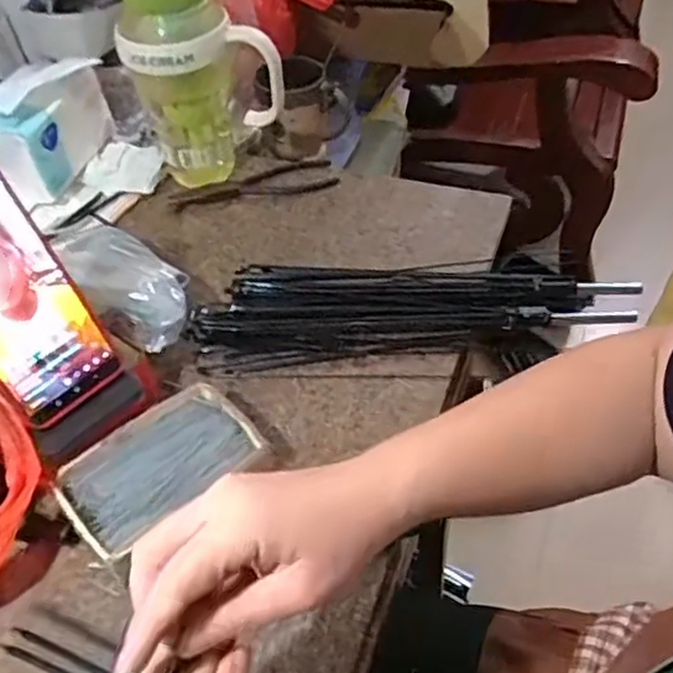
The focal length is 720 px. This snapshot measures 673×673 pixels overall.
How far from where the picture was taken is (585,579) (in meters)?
0.634

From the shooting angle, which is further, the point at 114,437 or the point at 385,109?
the point at 385,109

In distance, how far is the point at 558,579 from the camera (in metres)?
0.640

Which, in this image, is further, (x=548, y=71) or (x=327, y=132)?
(x=548, y=71)

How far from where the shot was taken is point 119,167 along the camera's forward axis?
792 millimetres

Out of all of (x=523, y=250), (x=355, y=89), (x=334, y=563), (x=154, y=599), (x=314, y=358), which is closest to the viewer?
(x=154, y=599)

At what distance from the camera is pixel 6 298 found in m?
0.460

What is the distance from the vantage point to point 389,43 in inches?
42.58

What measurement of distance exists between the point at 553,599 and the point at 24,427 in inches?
18.42

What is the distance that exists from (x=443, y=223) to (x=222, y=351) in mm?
270

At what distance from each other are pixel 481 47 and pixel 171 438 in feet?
2.777

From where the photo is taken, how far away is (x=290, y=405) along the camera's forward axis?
566 mm

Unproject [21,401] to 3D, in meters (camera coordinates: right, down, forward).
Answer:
(-0.208, 0.043, 0.476)

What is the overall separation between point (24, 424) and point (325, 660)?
24.8 centimetres

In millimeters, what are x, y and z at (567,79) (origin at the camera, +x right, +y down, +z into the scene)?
(422, -469, 1318)

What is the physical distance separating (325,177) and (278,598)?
0.557 meters

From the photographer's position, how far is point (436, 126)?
1707 millimetres

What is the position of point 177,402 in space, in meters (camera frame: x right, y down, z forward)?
(-0.119, 0.049, 0.538)

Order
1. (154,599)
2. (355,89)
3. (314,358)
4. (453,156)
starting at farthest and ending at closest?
1. (453,156)
2. (355,89)
3. (314,358)
4. (154,599)

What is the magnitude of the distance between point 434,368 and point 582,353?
191 millimetres

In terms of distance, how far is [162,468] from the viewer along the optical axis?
1.657 ft

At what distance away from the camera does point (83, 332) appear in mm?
496

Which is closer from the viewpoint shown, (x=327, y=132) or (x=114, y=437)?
(x=114, y=437)
